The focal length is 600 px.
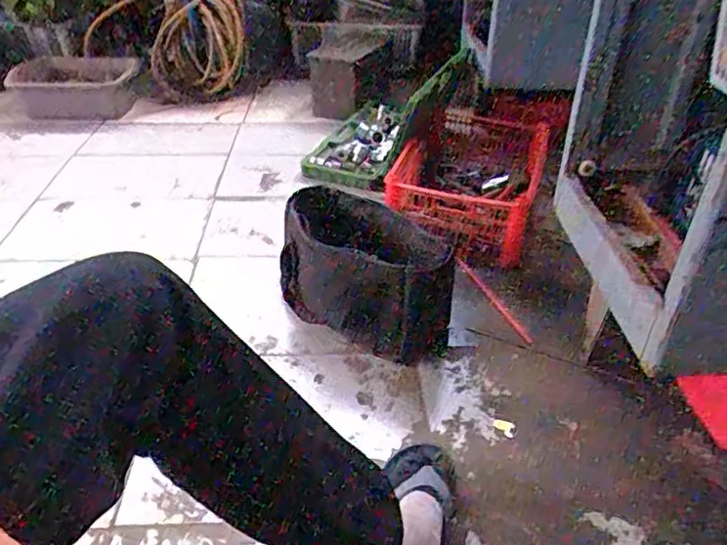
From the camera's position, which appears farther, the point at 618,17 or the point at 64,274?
the point at 618,17

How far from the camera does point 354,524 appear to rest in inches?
21.58

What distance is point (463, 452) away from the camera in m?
0.825

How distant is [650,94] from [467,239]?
512 mm

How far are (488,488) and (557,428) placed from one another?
0.147m

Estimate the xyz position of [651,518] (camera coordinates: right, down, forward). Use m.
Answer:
(0.348, 0.297, 0.722)

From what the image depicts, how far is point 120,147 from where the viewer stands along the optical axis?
160.8 cm

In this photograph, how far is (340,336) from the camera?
3.330ft

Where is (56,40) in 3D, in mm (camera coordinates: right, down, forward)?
(-952, -719, 1850)

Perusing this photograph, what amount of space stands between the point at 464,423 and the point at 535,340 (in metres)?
0.228

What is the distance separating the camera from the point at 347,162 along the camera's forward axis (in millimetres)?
1482

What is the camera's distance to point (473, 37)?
50.46 inches

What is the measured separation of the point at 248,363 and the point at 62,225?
3.268 ft

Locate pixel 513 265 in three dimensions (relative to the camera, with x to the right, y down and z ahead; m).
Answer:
(0.284, -0.014, 1.130)

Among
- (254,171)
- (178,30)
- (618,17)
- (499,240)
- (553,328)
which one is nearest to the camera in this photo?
(618,17)

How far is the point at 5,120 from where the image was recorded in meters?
1.713

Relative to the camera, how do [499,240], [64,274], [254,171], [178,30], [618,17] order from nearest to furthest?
[64,274] < [618,17] < [499,240] < [254,171] < [178,30]

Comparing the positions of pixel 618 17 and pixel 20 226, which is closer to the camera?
pixel 618 17

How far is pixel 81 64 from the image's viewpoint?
1.813m

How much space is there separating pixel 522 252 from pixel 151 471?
28.59 inches

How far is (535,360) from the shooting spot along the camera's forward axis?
0.965m

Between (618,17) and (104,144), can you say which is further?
(104,144)

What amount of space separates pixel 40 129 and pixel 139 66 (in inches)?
14.67
